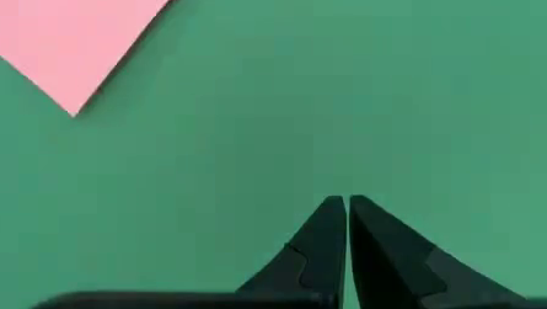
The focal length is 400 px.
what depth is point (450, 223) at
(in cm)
13.8 centimeters
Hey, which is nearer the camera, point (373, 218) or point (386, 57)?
point (373, 218)
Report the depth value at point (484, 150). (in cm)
13.6 centimeters
